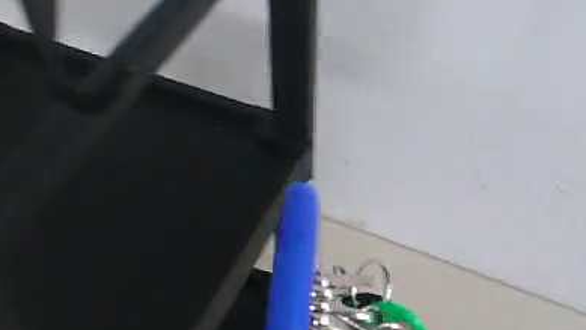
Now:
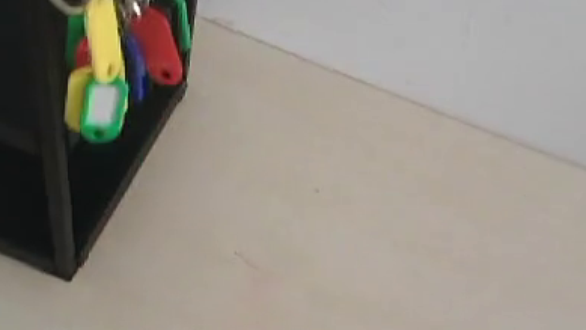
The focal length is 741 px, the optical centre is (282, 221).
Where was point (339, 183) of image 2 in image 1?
out of view
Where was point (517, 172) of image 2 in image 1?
out of view
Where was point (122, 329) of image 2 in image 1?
out of view
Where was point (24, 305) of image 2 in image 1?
out of view
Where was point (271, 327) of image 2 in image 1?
out of view
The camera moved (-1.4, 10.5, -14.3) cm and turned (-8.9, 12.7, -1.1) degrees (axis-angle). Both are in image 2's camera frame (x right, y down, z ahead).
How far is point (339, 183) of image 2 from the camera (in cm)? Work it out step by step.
Same point in image 1: out of view, so can't triangulate
Depth ~ 65.9 cm
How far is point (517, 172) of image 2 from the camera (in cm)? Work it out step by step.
Same point in image 1: out of view, so can't triangulate
Depth ~ 70.3 cm
